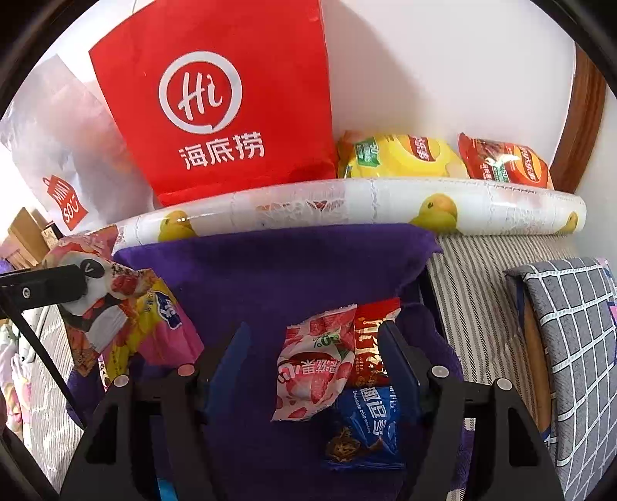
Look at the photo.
the red chip bag at pixel (505, 162) observed depth (centimetres)	23.0
camera range to the strawberry-print packet at pixel (312, 366) (centimetres)	13.4
straight-line distance the red packet at pixel (370, 343) to the strawberry-print packet at pixel (312, 366) (centimetres)	4.0
nearest to cam (the spot at (454, 356)|the rolled duck-print sheet at pixel (347, 204))	spot at (454, 356)
viewer distance to the yellow chip bag at pixel (401, 158) (centimetres)	23.7
the blue cookie packet at pixel (366, 424) distance from lens (centimetres)	11.4
d(the red paper bag at pixel (231, 96), the blue cookie packet at pixel (366, 424)) (centimetres)	26.0
the red paper bag at pixel (231, 96) z distance from camera (centimetres)	15.6
